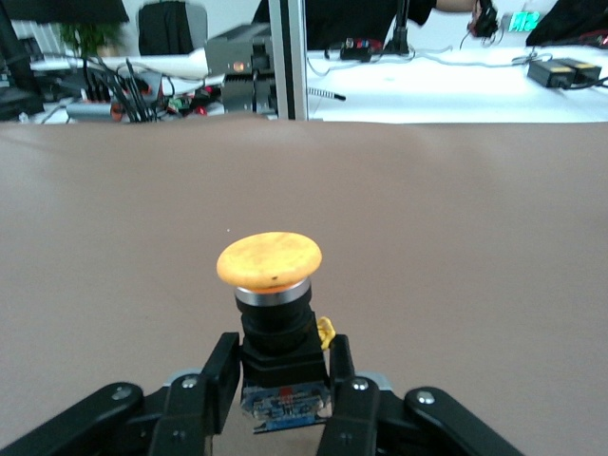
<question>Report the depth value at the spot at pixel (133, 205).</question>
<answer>15in</answer>
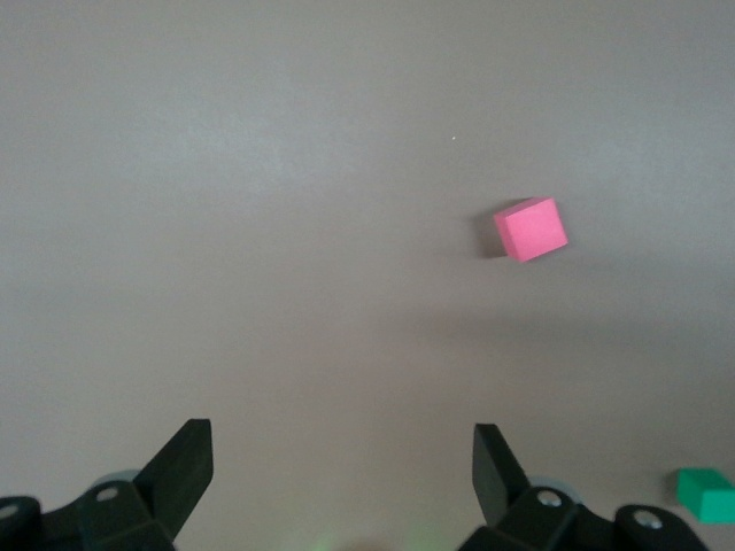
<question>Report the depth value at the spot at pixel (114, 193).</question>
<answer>24in</answer>
